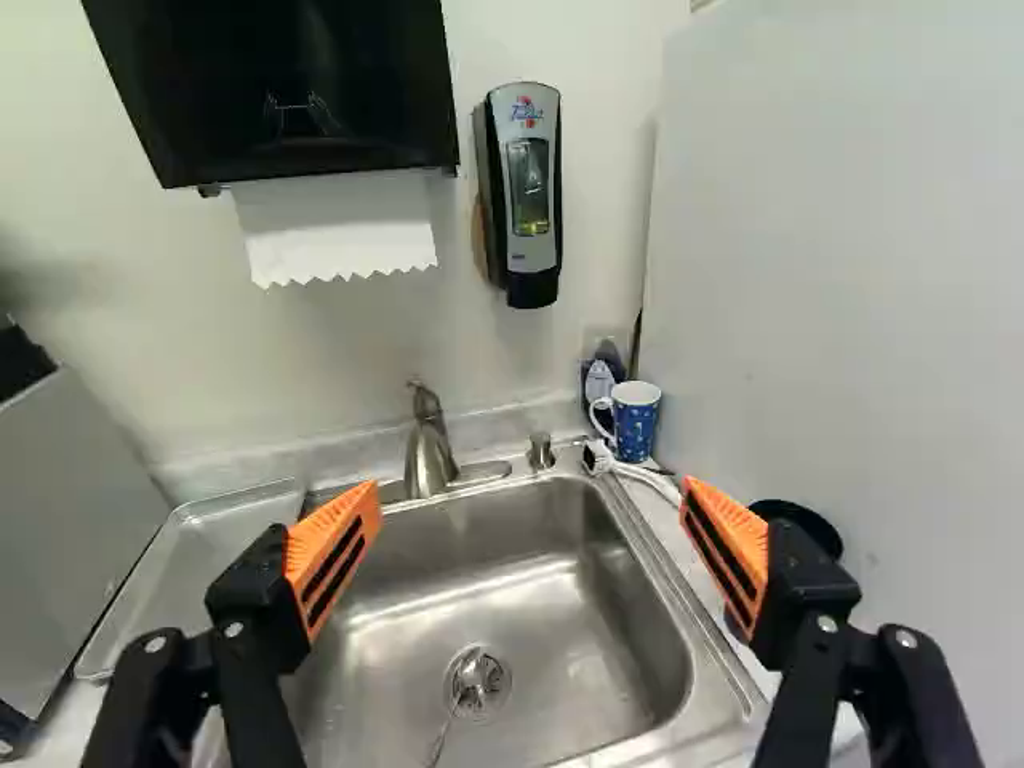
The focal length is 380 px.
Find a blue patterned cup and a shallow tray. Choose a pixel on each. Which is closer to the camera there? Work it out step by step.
Blue patterned cup: pixel (637, 418), depth ≈ 67.6 cm
Shallow tray: pixel (200, 560), depth ≈ 59.8 cm
Depths: 59.8 < 67.6
Closer to the camera: shallow tray
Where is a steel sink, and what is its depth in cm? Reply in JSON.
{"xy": [544, 602], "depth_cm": 71.7}
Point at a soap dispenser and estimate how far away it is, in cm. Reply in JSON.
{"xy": [525, 191], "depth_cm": 53.7}
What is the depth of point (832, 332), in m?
0.364
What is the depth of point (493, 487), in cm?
71.4
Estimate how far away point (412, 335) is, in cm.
69.4
